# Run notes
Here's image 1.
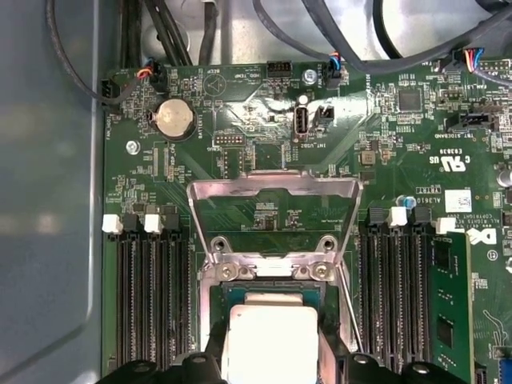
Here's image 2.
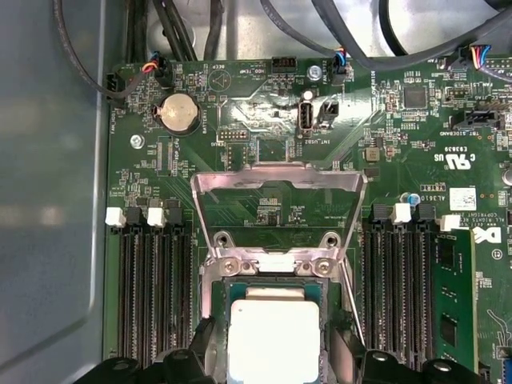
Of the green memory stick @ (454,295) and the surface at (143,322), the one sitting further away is the surface at (143,322).
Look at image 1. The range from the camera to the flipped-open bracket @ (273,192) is 16.4 cm.
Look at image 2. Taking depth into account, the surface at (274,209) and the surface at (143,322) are 9.0 cm apart.
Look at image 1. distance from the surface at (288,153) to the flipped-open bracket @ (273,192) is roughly 2.2 cm
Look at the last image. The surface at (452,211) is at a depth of 16.0 cm.
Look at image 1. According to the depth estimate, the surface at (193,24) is 19.1 cm from the camera.
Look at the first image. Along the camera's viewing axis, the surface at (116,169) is 17.0 cm out.
